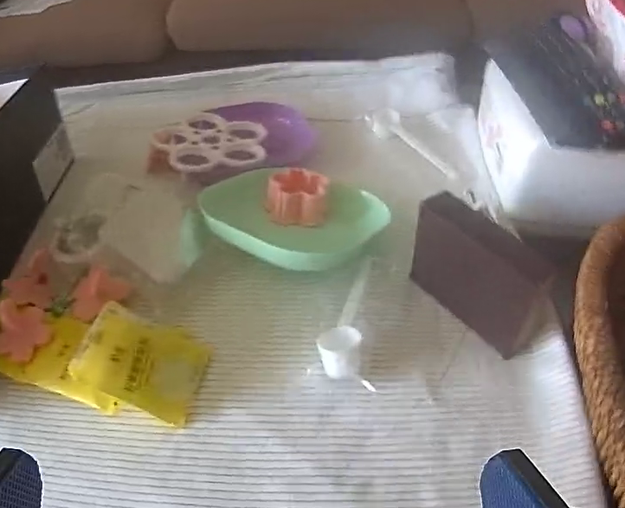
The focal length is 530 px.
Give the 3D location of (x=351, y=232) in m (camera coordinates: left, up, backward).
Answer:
(-0.030, 0.017, -0.419)

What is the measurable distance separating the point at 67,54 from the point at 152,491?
108.2 cm

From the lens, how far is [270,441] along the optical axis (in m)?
0.29

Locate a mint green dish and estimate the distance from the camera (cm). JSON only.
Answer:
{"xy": [300, 226], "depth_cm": 42.4}

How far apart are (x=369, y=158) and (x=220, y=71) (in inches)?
9.48

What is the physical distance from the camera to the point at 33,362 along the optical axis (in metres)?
0.32

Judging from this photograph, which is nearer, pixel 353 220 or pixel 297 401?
pixel 297 401

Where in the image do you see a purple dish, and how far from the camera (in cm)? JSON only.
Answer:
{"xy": [266, 131], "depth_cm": 51.7}

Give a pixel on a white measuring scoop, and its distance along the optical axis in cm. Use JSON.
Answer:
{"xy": [341, 347], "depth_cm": 31.2}

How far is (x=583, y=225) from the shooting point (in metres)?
0.39

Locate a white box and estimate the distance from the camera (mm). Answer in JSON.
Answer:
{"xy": [560, 161], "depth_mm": 358}

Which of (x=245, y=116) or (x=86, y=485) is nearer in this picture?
(x=86, y=485)

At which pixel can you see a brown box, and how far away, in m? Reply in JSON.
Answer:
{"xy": [482, 273], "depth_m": 0.321}

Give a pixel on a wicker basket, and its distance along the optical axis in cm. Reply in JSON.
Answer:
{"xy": [612, 377], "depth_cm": 22.1}

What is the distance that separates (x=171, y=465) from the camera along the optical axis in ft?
0.91

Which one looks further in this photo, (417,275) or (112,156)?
(112,156)

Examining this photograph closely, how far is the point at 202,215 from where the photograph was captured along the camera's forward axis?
0.38m

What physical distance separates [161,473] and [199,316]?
4.71 inches

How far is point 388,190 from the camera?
46.6 centimetres

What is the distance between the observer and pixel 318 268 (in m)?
0.36

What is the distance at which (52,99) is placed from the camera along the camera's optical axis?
18.58 inches

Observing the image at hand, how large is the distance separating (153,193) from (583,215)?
0.33m

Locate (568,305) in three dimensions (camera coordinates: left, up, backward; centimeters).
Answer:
(-18.4, -3.4, -35.0)
